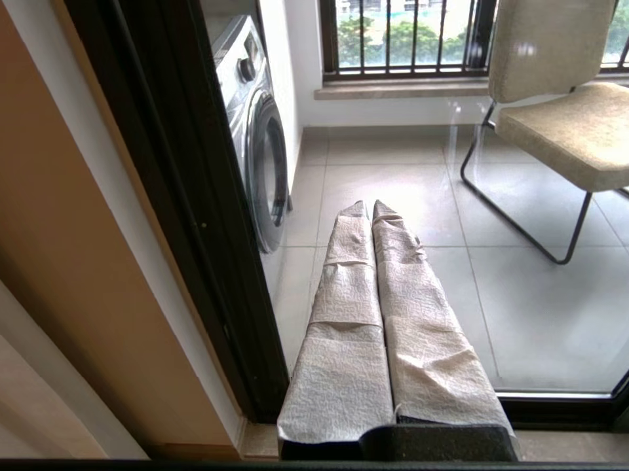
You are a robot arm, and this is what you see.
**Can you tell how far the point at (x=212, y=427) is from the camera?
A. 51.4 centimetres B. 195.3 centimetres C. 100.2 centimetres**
C.

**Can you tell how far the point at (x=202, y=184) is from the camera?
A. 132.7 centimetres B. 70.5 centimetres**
B.

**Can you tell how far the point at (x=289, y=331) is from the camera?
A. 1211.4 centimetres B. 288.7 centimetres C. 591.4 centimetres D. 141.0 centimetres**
D.

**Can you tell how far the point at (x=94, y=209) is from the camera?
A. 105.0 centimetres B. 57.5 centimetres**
B.

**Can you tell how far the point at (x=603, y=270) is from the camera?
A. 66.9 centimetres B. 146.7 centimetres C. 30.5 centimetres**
B.

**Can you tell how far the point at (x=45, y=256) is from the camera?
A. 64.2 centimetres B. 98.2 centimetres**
A.

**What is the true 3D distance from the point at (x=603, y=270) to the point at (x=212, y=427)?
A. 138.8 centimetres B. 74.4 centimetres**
A.

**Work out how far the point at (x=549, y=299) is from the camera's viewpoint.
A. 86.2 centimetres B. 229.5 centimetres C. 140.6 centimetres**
C.

